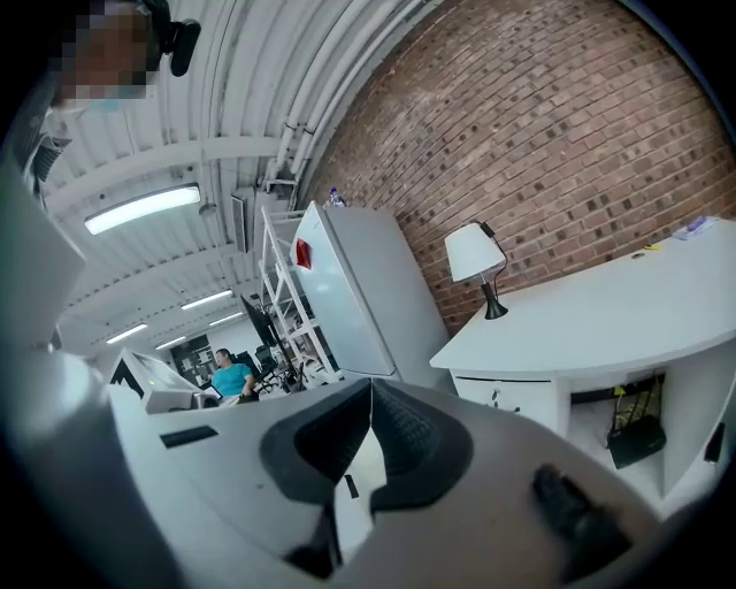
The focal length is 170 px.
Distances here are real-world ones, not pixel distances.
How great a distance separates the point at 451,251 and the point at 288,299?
1888mm

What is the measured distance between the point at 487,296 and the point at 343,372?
3.102ft

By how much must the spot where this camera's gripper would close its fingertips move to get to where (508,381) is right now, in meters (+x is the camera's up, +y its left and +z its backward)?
(-0.189, -0.391, -0.272)

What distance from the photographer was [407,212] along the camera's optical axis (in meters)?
1.096

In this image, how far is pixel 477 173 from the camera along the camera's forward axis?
706 millimetres

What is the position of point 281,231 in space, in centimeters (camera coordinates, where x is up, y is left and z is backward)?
(53.8, 76.7, -135.5)

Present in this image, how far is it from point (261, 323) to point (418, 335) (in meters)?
2.117

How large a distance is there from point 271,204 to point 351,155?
126.1 centimetres

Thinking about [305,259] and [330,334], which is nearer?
[305,259]

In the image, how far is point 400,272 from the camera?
0.969 metres

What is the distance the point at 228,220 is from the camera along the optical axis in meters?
2.115

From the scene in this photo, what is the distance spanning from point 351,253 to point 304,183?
1781 mm

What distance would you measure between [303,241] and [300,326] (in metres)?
0.872

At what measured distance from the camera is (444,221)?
938mm

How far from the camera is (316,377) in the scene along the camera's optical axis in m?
1.536

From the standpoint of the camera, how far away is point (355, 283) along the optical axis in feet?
2.510

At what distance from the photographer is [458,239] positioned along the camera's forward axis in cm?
59.1

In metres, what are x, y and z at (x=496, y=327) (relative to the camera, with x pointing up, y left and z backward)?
(-0.118, -0.451, -0.539)

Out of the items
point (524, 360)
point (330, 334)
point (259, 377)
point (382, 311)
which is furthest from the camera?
point (259, 377)

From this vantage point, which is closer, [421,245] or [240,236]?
[421,245]

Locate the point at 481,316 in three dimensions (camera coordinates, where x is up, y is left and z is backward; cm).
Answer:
(-10.1, -49.7, -70.1)

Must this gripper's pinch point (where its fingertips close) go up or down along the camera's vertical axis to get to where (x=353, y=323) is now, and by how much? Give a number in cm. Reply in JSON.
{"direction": "down", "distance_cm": 8.4}

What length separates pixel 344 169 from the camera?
54.32 inches

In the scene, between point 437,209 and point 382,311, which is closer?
point 382,311

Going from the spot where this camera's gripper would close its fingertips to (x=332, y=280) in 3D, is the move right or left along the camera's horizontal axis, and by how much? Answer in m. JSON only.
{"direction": "left", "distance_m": 0.170}

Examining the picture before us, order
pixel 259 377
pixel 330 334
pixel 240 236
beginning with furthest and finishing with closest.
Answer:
pixel 259 377 → pixel 240 236 → pixel 330 334

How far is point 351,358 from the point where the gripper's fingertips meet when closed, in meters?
0.886
